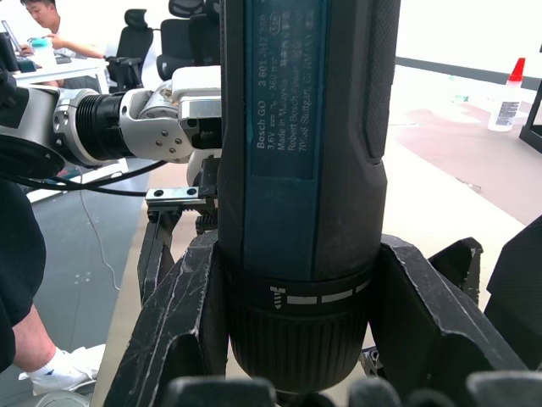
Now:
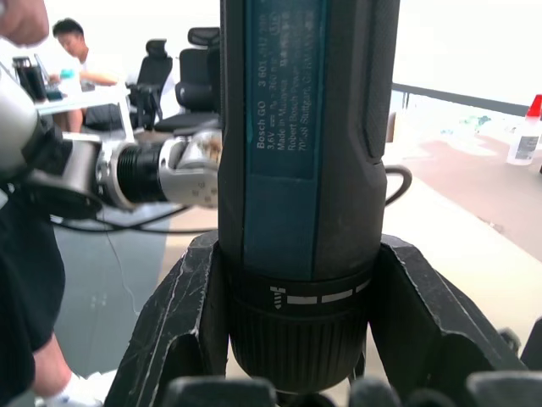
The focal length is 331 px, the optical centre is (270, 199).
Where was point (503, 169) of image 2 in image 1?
[484, 135]
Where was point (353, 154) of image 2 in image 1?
on the gripper
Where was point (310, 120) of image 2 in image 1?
on the gripper
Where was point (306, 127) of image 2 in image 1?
on the gripper
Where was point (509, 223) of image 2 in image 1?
[487, 184]
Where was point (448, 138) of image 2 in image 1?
[431, 107]
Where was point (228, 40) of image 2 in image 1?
on the gripper
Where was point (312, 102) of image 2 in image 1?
on the gripper
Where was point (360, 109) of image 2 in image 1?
on the gripper
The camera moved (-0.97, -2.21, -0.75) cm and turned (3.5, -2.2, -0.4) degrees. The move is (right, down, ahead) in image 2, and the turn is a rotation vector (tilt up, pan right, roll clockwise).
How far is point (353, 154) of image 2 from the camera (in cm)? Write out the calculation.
In image 1: it moves with the camera, so can't triangulate
Depth ≈ 6.3 cm
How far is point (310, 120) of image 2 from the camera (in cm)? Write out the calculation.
In image 1: it moves with the camera, so can't triangulate
Depth ≈ 6.1 cm
